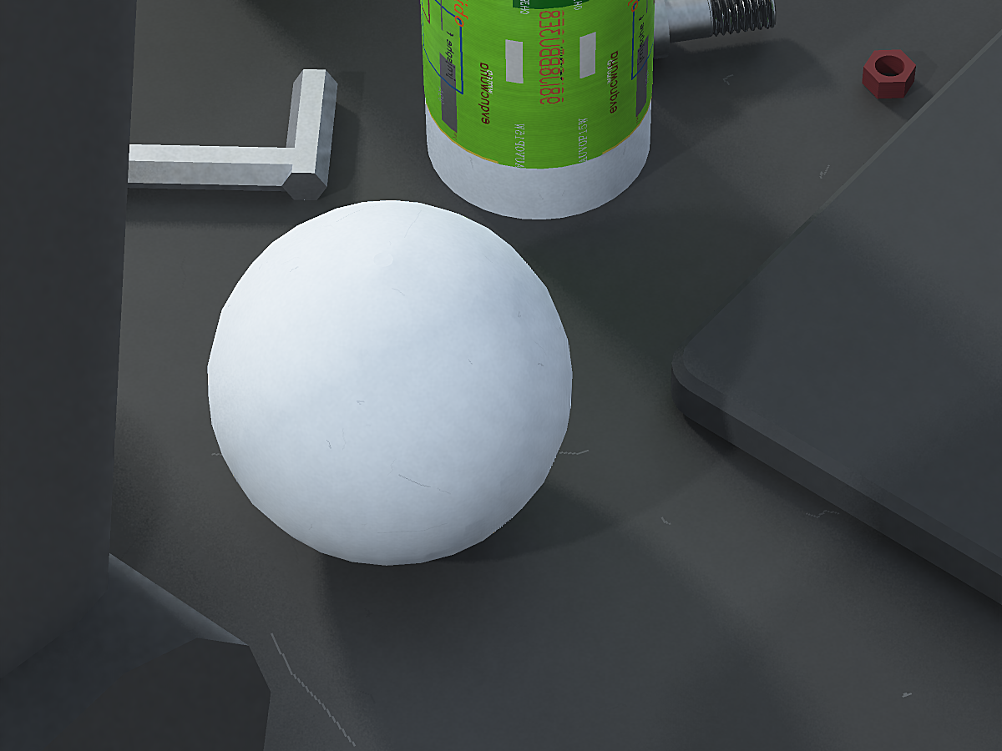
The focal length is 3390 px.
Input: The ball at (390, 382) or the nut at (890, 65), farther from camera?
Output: The nut.
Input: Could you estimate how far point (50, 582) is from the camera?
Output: 385 mm.
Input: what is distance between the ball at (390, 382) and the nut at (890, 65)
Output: 178 mm.
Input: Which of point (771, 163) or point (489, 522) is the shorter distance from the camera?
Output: Point (489, 522).
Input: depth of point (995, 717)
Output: 612 mm.
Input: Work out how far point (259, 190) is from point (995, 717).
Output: 192 mm.
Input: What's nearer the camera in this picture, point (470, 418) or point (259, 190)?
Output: Point (470, 418).
